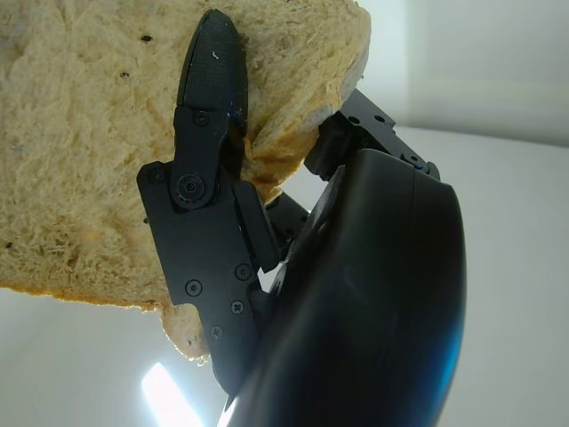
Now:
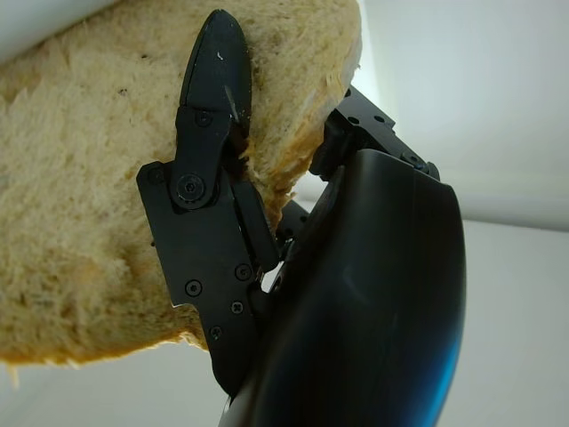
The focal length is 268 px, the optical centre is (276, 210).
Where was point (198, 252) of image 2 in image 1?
moved
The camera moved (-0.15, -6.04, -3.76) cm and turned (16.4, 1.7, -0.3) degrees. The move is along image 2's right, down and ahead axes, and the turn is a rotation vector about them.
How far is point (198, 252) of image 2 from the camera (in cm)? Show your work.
Match in image 1: it moved, so can't triangulate
Estimated depth ≈ 7.8 cm
